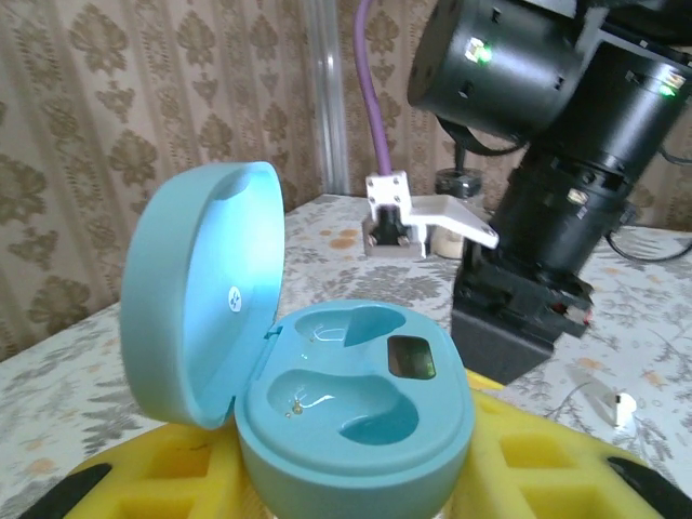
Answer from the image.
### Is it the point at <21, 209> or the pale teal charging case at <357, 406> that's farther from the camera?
I'd go with the point at <21, 209>.

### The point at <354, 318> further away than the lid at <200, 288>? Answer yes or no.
Yes

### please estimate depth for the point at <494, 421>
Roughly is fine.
About 7 cm from the camera.

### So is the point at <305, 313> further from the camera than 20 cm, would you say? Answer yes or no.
No

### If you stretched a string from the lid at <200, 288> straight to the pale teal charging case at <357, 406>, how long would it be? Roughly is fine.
~3 cm

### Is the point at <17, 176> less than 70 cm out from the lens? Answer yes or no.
Yes

